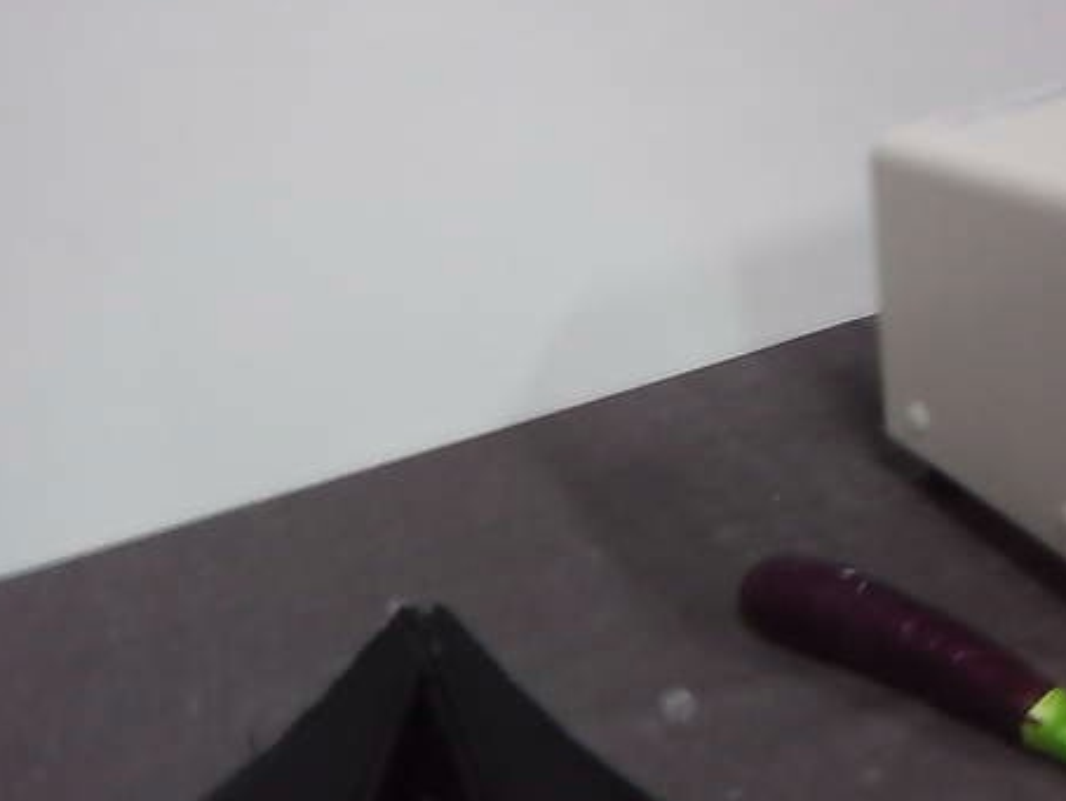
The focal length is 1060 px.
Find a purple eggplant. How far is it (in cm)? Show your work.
Position in the image: (907, 651)
Opposite edges: (916, 696), (950, 616)
Apparent size = √((950 - 916)² + (696 - 616)²) = 87 px
True size ≈ 3.8 cm
Distance from the camera = focal length · true size / apparent size = 1060 · 3.8 / 87 = 46.3 cm
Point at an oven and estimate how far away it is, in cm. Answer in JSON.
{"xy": [1024, 330], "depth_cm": 46.2}
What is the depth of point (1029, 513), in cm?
49.7
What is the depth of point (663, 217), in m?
0.77
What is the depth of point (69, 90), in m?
0.66
